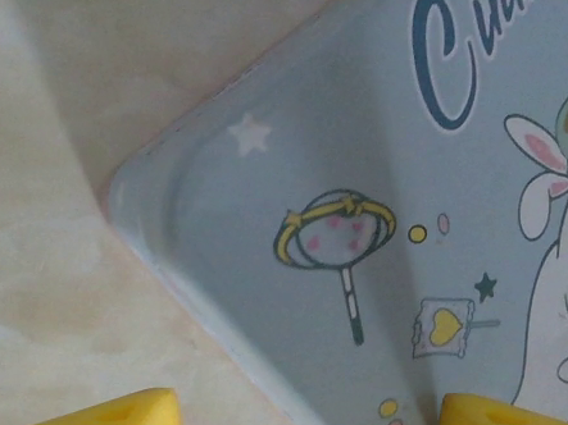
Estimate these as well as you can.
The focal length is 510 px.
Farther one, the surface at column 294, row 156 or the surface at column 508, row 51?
surface at column 508, row 51
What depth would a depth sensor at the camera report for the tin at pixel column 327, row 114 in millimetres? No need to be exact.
77
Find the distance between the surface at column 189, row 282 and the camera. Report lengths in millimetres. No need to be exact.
69
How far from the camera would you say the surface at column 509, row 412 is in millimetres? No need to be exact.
78
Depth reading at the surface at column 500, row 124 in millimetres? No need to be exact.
95
